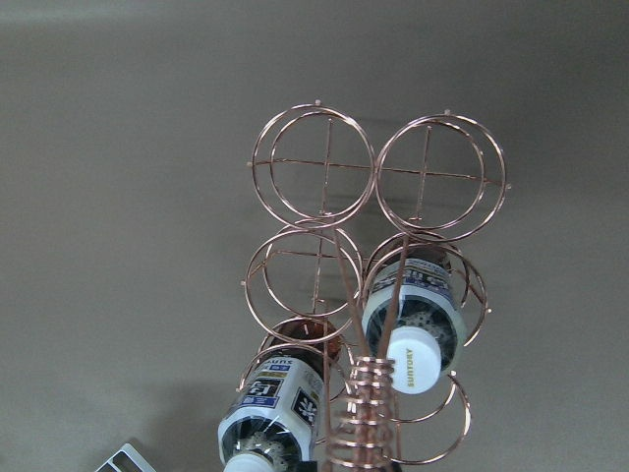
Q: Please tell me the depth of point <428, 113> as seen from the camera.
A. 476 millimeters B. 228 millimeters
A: A
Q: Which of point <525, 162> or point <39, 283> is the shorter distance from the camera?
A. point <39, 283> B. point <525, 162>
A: B
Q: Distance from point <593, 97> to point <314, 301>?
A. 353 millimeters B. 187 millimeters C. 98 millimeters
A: A
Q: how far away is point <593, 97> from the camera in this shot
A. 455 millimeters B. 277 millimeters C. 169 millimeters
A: A
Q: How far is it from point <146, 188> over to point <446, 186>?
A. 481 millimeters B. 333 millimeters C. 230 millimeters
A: B
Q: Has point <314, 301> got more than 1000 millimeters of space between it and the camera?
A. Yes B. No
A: B
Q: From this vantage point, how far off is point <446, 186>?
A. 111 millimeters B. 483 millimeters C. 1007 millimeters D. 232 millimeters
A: B
